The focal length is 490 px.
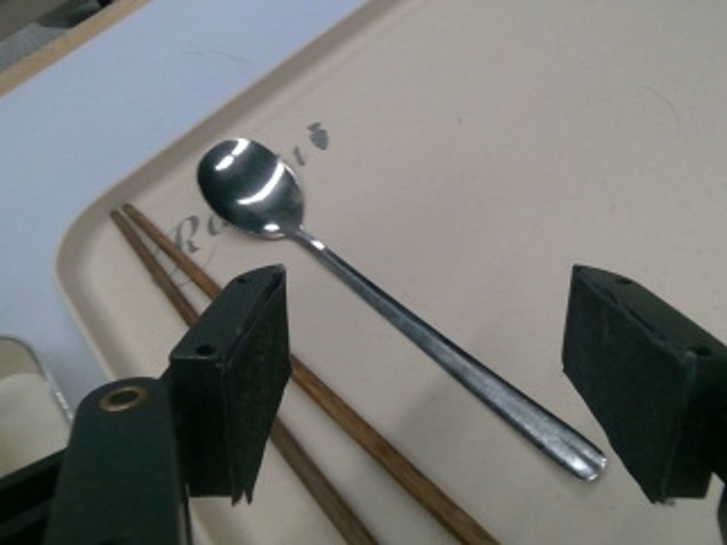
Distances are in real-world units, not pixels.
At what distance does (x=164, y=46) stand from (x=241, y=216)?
0.603 feet

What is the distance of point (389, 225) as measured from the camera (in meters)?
0.191

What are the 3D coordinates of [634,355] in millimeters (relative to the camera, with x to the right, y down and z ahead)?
(44, 13, 78)

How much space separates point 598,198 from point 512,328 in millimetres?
60

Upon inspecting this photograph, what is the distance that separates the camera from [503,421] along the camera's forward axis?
0.465 feet

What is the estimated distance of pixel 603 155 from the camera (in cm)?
18.4

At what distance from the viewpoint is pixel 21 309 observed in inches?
8.60

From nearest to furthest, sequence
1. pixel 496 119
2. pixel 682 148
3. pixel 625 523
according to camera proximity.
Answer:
1. pixel 625 523
2. pixel 682 148
3. pixel 496 119

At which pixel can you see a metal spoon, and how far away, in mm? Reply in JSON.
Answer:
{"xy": [394, 316], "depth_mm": 168}

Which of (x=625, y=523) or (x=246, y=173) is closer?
(x=625, y=523)

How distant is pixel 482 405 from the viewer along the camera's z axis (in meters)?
0.146

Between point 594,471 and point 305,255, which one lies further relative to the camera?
point 305,255

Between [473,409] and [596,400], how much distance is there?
0.059 metres

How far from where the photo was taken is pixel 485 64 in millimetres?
228

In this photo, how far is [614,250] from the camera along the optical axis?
16.2cm

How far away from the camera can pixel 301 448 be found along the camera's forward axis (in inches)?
5.81

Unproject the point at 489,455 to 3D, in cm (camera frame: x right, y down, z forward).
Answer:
(3.6, 5.2, 13.8)

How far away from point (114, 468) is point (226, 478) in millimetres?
21
